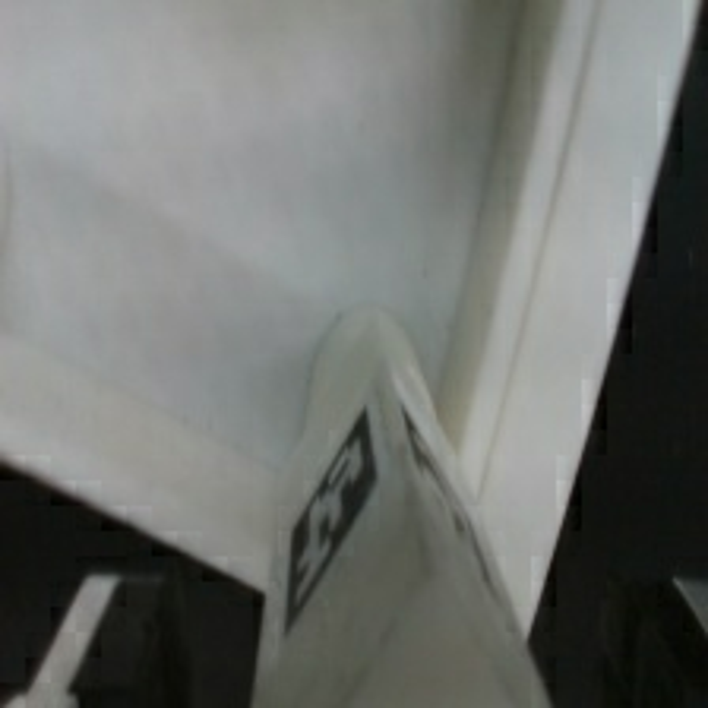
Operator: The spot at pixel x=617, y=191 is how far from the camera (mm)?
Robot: 113 millimeters
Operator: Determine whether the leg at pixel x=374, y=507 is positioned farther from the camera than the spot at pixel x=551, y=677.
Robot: No
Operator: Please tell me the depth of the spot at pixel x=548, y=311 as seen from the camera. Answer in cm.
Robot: 11.7 centimeters
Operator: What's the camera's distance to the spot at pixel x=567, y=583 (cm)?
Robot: 16.0 centimeters
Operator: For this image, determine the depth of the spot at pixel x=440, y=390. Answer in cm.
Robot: 14.2 centimeters
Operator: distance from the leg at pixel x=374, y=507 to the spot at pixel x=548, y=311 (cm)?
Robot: 6.4 centimeters
